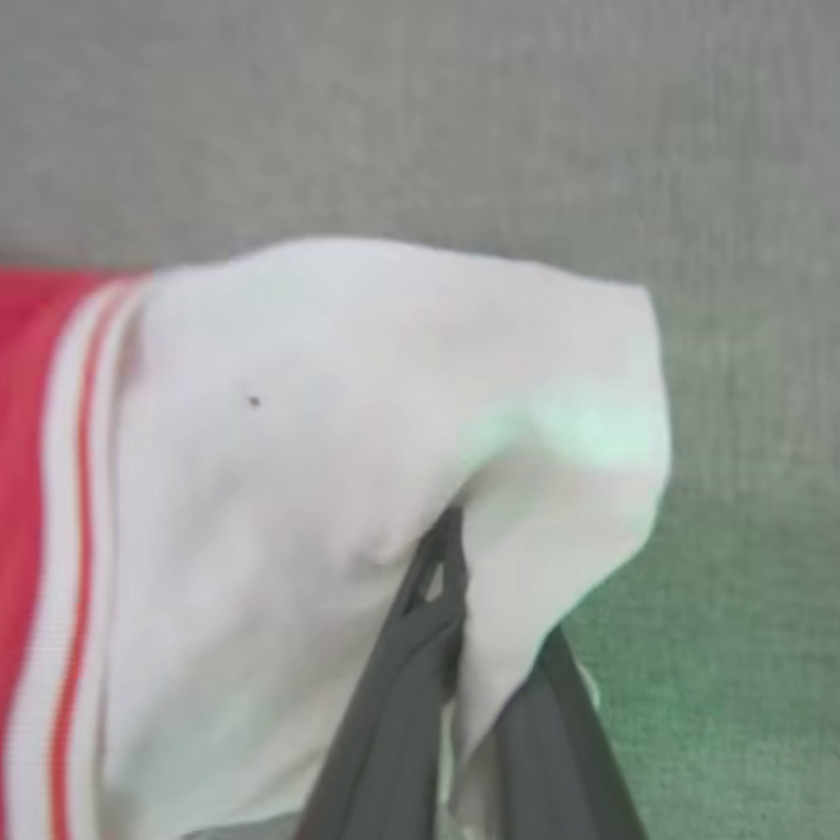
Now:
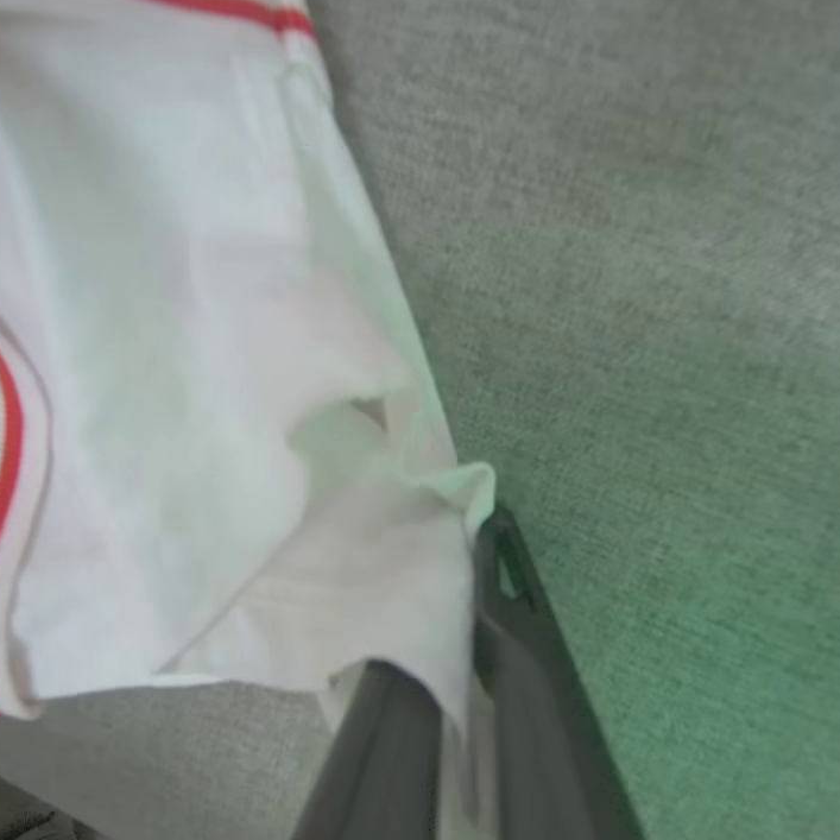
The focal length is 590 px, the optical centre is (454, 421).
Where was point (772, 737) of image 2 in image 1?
out of view
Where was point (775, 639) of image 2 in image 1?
out of view
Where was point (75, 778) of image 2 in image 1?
out of view
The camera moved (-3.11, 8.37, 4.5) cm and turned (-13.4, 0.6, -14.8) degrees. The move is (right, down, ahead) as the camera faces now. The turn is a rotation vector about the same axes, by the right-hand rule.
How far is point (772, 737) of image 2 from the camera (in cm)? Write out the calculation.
In image 1: out of view, so can't triangulate
Depth ≈ 9.6 cm
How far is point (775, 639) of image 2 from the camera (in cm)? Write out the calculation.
In image 1: out of view, so can't triangulate
Depth ≈ 9.3 cm
